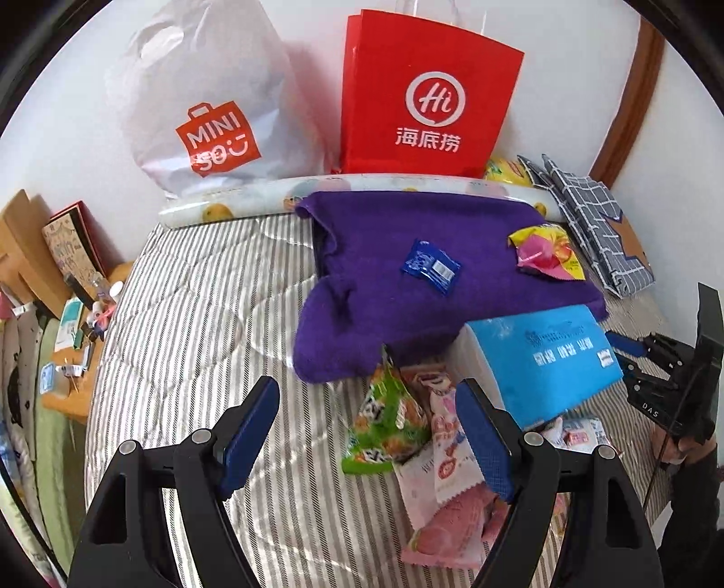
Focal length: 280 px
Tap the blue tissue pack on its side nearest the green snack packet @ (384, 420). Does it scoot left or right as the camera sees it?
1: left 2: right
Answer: 2: right
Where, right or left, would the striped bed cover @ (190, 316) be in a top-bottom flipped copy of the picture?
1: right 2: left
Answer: 2: left
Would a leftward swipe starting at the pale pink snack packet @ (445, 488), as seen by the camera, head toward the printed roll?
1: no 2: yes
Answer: 2: yes
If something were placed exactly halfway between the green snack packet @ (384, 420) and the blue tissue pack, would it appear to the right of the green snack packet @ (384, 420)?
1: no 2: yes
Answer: 2: yes
